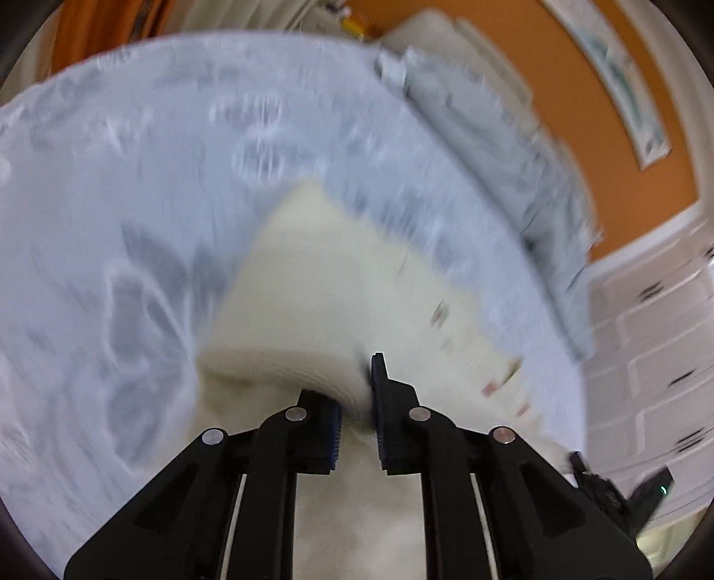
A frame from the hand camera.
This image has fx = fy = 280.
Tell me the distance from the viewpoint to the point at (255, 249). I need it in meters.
0.170

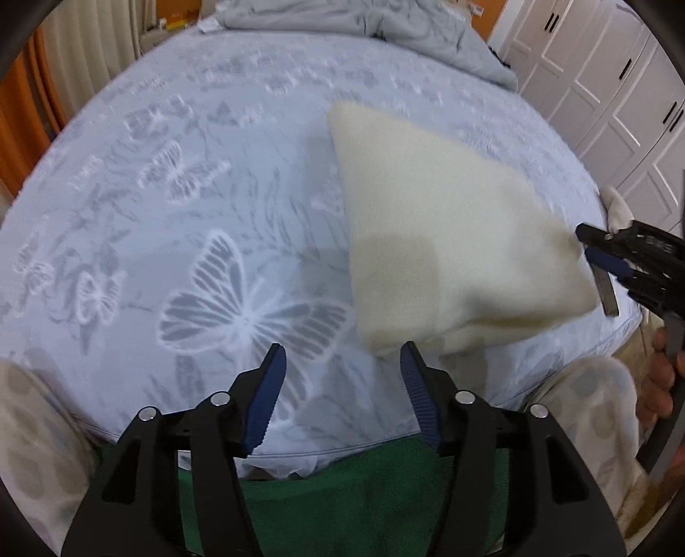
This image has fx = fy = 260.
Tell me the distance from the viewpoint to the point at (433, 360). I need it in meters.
0.209

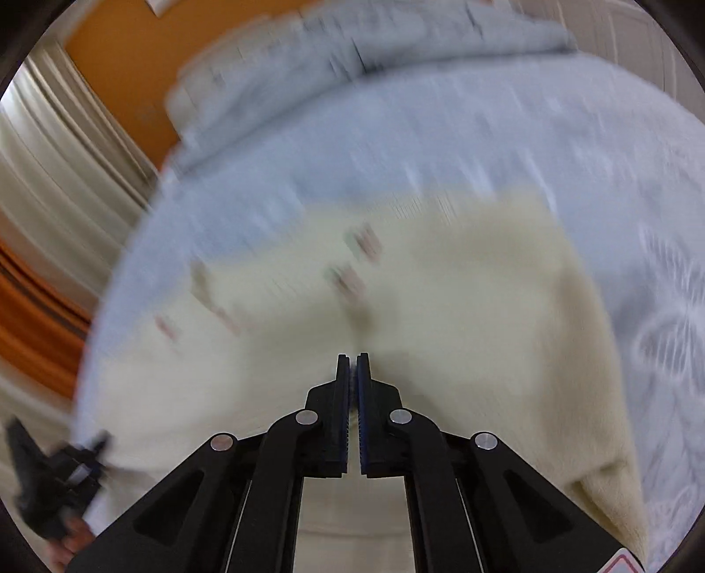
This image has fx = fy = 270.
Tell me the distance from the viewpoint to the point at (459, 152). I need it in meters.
0.240

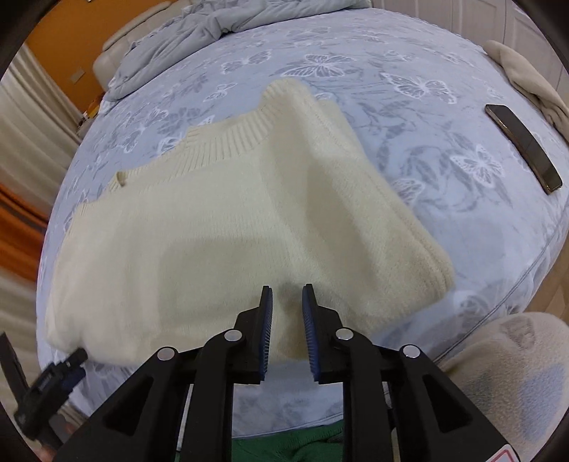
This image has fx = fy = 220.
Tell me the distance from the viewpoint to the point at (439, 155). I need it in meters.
0.175

